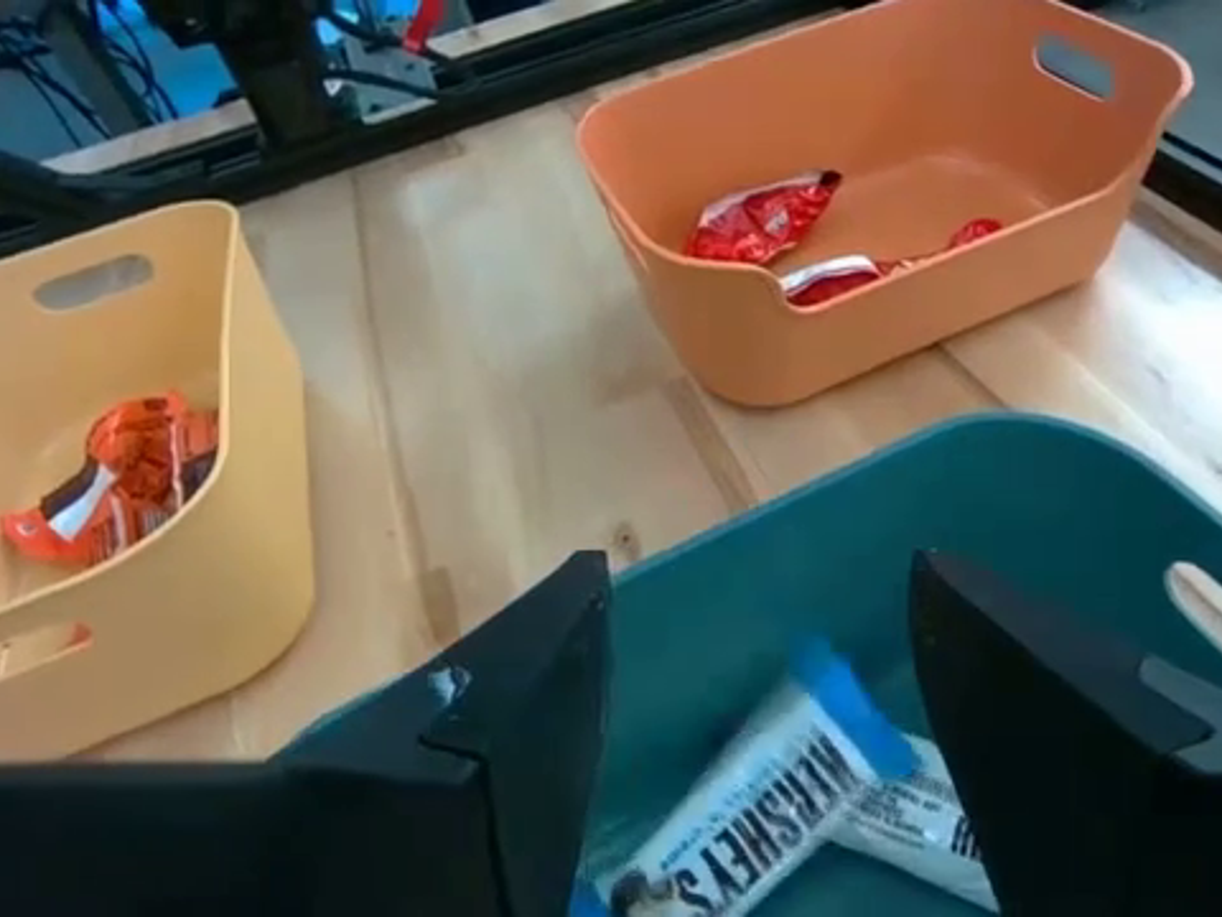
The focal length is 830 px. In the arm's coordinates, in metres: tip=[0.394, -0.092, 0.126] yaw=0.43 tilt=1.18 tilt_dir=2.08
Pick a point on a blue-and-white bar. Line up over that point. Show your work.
Blue-and-white bar: at (782, 790)
Spot straight below the gripper: (844, 913)
Gap right in the image ≈ -0.011 m
Gap up in the image ≈ 0.019 m
Image right, in the arm's axes = (cos(yaw), sin(yaw)) = (cos(0.43), sin(0.43)) = (0.909, 0.417)
Image up, in the arm's axes = (-sin(yaw), cos(yaw)) = (-0.417, 0.909)
Move = gap right × image right + gap up × image up = -0.011 × (0.909, 0.417) + 0.019 × (-0.417, 0.909) = (-0.018, 0.013) m
Goal = tip + move = (0.394, -0.092) + (-0.018, 0.013) = (0.376, -0.079) m
Distance to move = √((-0.018)² + 0.013²) = 0.022 m
Lined up before moving (within 0.02 m)? 0.022 ≥ 0.02, so no
